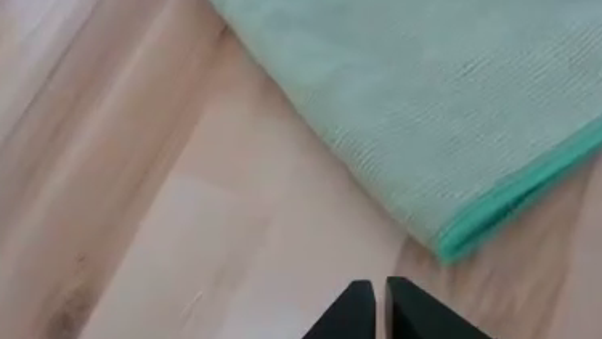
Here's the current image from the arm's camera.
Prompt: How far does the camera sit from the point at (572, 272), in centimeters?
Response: about 14.3 centimeters

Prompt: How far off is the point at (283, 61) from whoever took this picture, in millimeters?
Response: about 192 millimeters

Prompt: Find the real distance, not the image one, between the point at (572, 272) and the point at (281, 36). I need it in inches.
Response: about 5.0 inches

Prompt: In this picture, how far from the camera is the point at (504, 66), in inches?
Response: about 6.8 inches

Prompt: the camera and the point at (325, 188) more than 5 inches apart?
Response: yes

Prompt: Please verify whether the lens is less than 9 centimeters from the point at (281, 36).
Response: no

